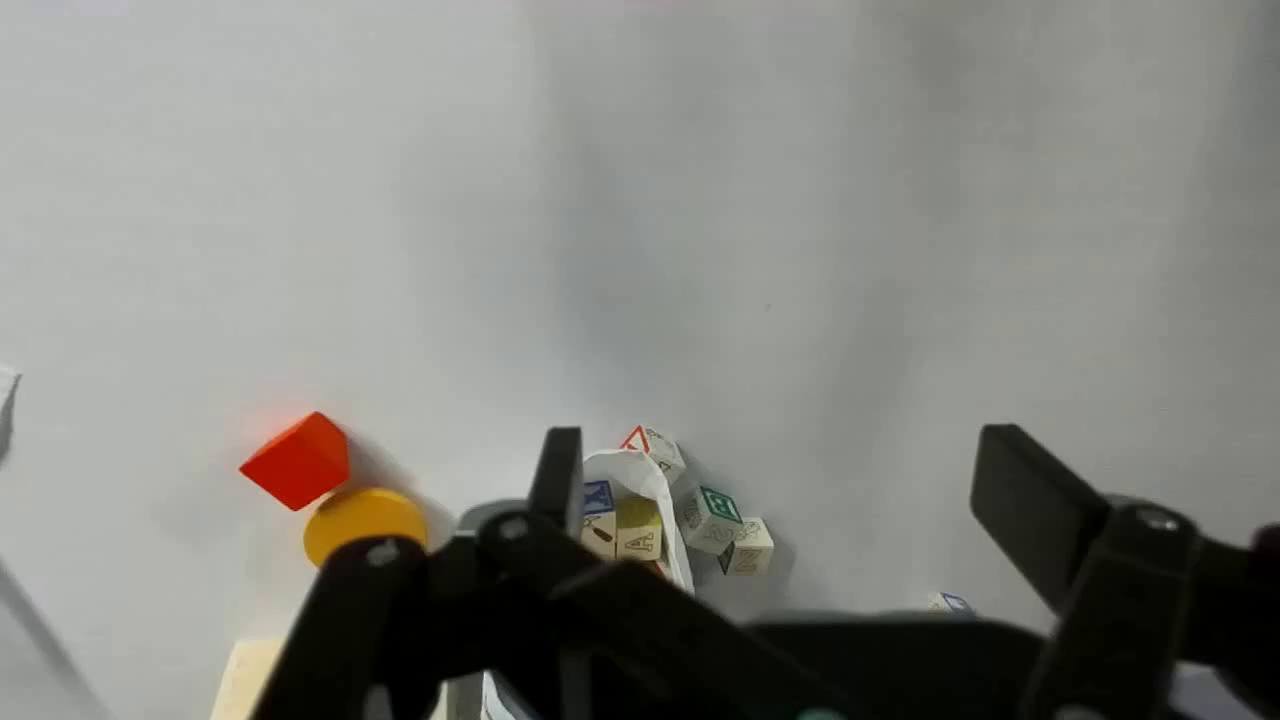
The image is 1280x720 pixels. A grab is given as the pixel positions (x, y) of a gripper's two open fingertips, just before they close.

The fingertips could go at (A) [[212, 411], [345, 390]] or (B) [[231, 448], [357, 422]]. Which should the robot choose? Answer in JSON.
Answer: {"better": "B", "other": "slips"}

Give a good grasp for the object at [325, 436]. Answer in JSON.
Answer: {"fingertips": [[268, 389], [332, 498]]}

